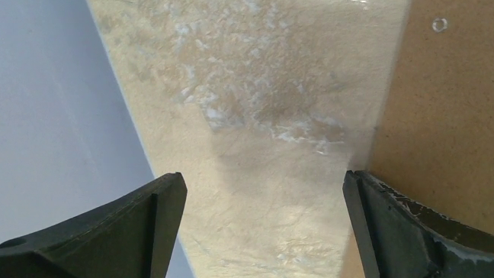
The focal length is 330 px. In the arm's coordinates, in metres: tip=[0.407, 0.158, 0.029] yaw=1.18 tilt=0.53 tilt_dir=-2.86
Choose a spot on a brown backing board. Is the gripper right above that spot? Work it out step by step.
Brown backing board: pixel (489, 141)
Going straight down, the gripper lands at: (280, 161)
Offset right in the picture ≈ 0.086 m
Offset up in the picture ≈ 0.028 m
Picture right, in the arm's axes = (cos(yaw), sin(yaw)) = (cos(1.18), sin(1.18)) = (0.381, 0.925)
Picture up, in the arm's axes = (-sin(yaw), cos(yaw)) = (-0.925, 0.381)
Move = offset right × picture right + offset up × picture up = 0.086 × (0.381, 0.925) + 0.028 × (-0.925, 0.381) = (0.007, 0.090) m
New position = tip + move = (0.407, 0.158) + (0.007, 0.090) = (0.414, 0.248) m
Distance to move = √(0.007² + 0.090²) = 0.090 m
Lined up (within 0.02 m)? 0.090 ≥ 0.02, so no
